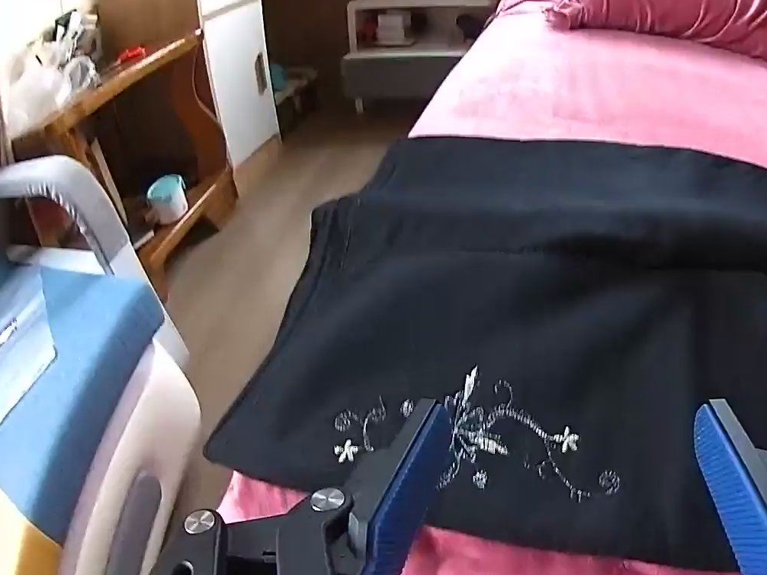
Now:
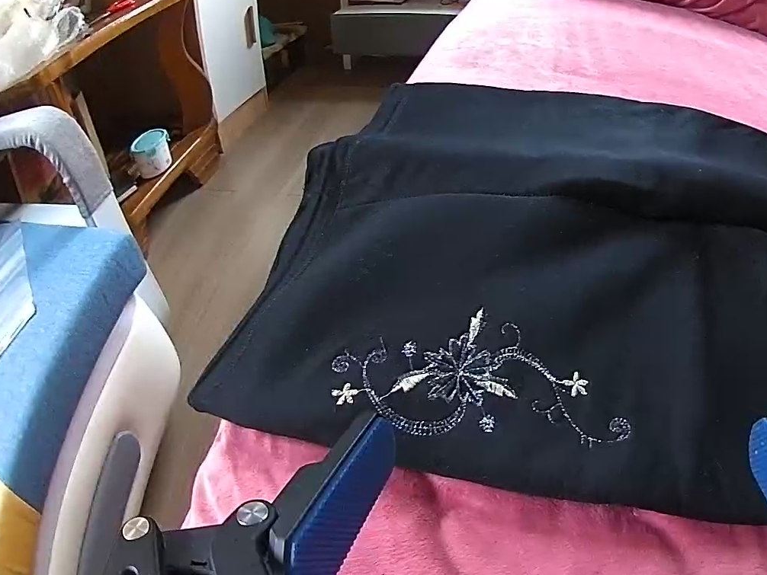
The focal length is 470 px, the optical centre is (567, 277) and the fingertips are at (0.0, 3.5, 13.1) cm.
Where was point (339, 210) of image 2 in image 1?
[342, 270]
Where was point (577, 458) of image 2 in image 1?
[567, 512]
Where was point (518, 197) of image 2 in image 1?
[511, 254]
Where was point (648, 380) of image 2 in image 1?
[639, 433]
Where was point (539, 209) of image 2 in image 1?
[532, 266]
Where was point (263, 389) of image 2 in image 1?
[272, 443]
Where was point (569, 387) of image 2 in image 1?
[560, 442]
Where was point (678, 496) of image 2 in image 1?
[667, 547]
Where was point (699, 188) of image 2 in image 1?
[693, 235]
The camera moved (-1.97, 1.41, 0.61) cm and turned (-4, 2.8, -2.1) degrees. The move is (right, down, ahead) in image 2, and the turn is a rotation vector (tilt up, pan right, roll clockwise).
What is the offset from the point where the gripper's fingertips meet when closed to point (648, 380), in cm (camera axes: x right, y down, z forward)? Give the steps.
Match in image 1: (639, 433)
Lens distortion: small
With the camera's turn undone = (639, 433) rotated by (4, -2.8, 2.1) degrees = (609, 399)
Disparity in x = 609 - 648 = -39 px
Pixels from centre = 609 - 567 = 42 px
Depth = (focal length * move right - pixels from centre * move ahead) / disparity = (470 * (-1.97) - 42 * 0.61) / (-39) = (-925.9 - 25.62) / (-39) = -951.52 / (-39) = 24.4 cm
Right of the camera: about 4.3 cm
Down from the camera: about 5.5 cm
Offset = (right, down, depth) - fingertips = (4.3, 5.5, 24.4) - (0.0, 3.5, 13.1) = (4.3, 2.0, 11.3) cm
Would the fingertips close on that exact spot? no
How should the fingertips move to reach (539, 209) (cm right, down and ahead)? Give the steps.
Match in image 1: (532, 266)
Lens distortion: small
With the camera's turn undone = (532, 266) rotated by (4, -2.8, 2.1) degrees = (510, 231)
Disparity in x = 510 - 539 = -29 px
Pixels from centre = 510 - 567 = -57 px
Depth = (focal length * move right - pixels from centre * move ahead) / disparity = (470 * (-1.97) - (-57) * 0.61) / (-29) = (-925.9 - (-34.77)) / (-29) = -891.13 / (-29) = 30.7 cm
Right of the camera = (x - centre x) * depth / focal length = (539 - 567) * 30.7 / 470 = -1.8 cm
Down from the camera = (y - centre y) * depth / focal length = (209 - 277) * 30.7 / 470 = -4.4 cm
Offset = (right, down, depth) - fingertips = (-1.8, -4.4, 30.7) - (0.0, 3.5, 13.1) = (-1.8, -7.9, 17.6) cm
Would the fingertips close on that exact spot? no
